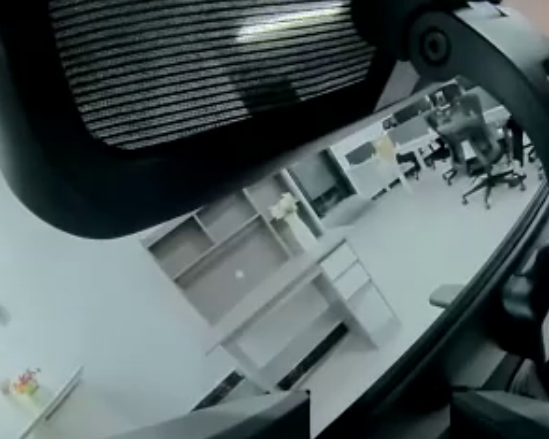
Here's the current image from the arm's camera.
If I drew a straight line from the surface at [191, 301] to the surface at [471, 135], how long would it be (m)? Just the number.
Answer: 2.38
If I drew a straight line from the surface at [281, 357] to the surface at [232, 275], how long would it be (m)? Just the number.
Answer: 0.58
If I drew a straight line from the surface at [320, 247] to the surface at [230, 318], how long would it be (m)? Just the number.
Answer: 0.62
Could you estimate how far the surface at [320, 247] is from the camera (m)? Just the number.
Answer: 1.59
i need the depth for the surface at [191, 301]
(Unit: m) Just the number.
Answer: 1.63
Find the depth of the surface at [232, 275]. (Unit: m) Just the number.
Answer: 1.73
